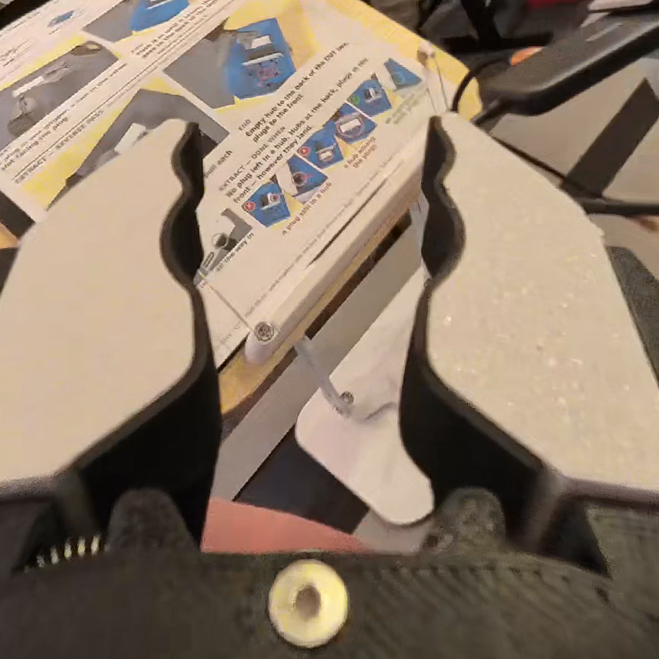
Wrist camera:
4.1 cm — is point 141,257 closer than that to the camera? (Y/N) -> N
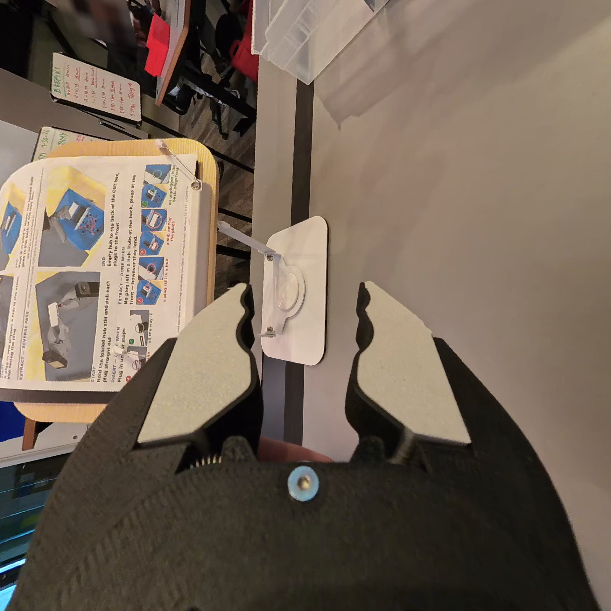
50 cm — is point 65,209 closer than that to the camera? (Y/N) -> Y
